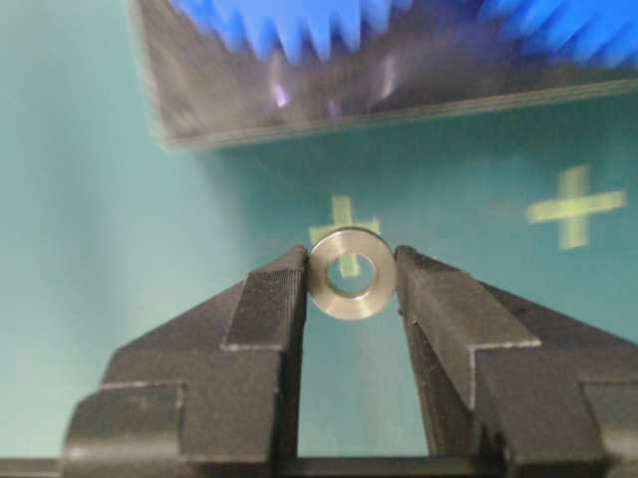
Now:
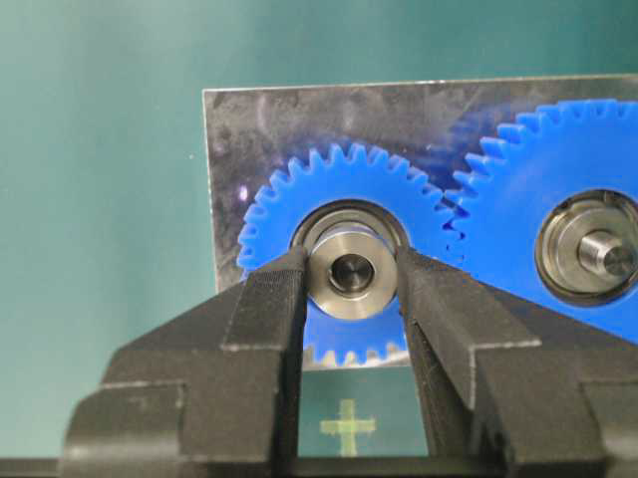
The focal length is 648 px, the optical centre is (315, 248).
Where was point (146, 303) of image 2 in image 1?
[79, 95]
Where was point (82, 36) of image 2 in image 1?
out of view
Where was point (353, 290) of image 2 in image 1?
moved
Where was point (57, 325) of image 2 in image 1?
out of view
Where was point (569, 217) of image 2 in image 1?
out of view
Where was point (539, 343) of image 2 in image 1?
on the gripper
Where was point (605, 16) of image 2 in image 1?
out of view
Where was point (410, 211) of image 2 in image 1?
out of view
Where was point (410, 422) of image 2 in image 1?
[420, 223]
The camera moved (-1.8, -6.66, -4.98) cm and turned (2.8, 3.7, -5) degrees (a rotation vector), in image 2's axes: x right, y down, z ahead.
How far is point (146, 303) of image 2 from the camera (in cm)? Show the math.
Match in image 1: (79, 95)
Lens distortion: small
Corrected for the turn = (79, 95) rotated by (-2.8, -3.7, 5) degrees = (47, 103)
Shift in y = 103 - 303 = -200 px
Pixels from centre = 103 - 248 = -145 px
Depth = (focal length * move down - pixels from centre * move ahead) / shift = (648 * (-6.66) - (-145) * (-4.98)) / (-200) = (-4315.68 - 722.1) / (-200) = -5037.78 / (-200) = 25.2 cm
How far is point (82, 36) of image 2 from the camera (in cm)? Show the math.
Match in image 1: out of view, so can't triangulate
Estimated depth ≈ 23.0 cm
